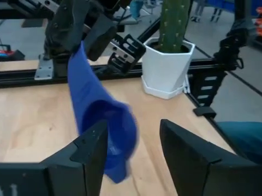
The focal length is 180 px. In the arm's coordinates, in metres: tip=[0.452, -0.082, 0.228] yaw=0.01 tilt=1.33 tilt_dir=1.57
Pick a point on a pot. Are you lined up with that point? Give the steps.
Pot: at (168, 68)
Where the gripper would land, going straight down: (132, 142)
Error right in the picture ≈ 0.123 m
Error up in the picture ≈ 0.344 m
Picture right, in the arm's axes = (cos(yaw), sin(yaw)) = (cos(0.01), sin(0.01)) = (1.000, 0.010)
Picture up, in the arm's axes = (-sin(yaw), cos(yaw)) = (-0.010, 1.000)
Move = error right × picture right + error up × picture up = 0.123 × (1.000, 0.010) + 0.344 × (-0.010, 1.000) = (0.120, 0.345) m
New position = tip + move = (0.452, -0.082) + (0.120, 0.345) = (0.572, 0.263) m
Length of the move = √(0.120² + 0.345²) = 0.365 m
Lined up (within 0.02 m)? 0.365 ≥ 0.02, so no
